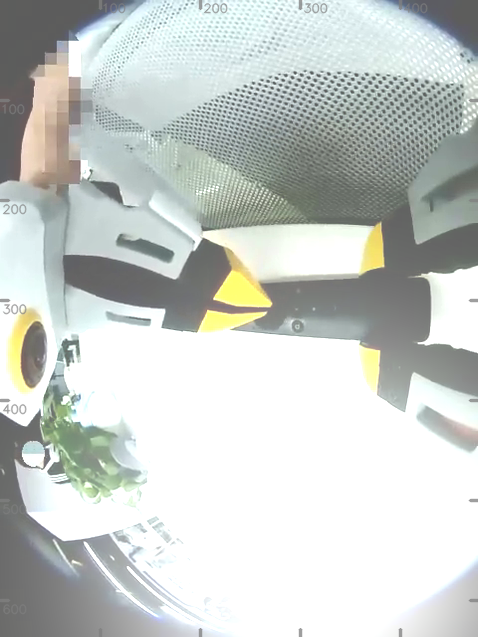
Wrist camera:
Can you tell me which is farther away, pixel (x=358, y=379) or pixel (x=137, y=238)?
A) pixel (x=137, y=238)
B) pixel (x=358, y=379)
B

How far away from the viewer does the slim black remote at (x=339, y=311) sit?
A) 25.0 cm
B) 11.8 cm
B

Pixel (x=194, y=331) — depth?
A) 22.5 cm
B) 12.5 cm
B

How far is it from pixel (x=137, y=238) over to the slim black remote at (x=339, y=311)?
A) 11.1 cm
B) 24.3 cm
A

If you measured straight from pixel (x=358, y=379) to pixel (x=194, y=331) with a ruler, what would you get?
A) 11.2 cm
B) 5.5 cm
A

